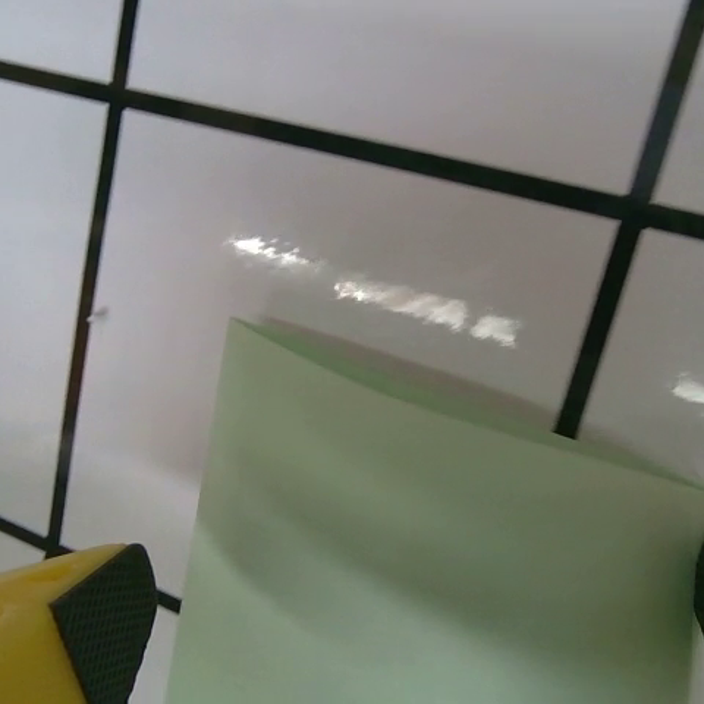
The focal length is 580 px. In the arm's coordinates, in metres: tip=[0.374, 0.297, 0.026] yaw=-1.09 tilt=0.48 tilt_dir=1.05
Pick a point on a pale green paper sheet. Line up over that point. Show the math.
Pale green paper sheet: at (402, 546)
Going straight down, the gripper lands at: (441, 543)
Offset right in the picture ≈ -0.008 m
Offset up in the picture ≈ -0.002 m
Picture right, in the arm's axes = (cos(yaw), sin(yaw)) = (cos(-1.09), sin(-1.09)) = (0.462, -0.887)
Picture up, in the arm's axes = (-sin(yaw), cos(yaw)) = (0.887, 0.462)
Move = offset right * picture right + offset up * picture up = -0.008 * (0.462, -0.887) + (-0.002) * (0.887, 0.462) = (-0.005, 0.006) m
Goal = tip + move = (0.374, 0.297) + (-0.005, 0.006) = (0.369, 0.303) m
Length of the move = sqrt((-0.005)^2 + 0.006^2) = 0.008 m
Already lined up (within 0.02 m)? 0.008 < 0.02, so yes
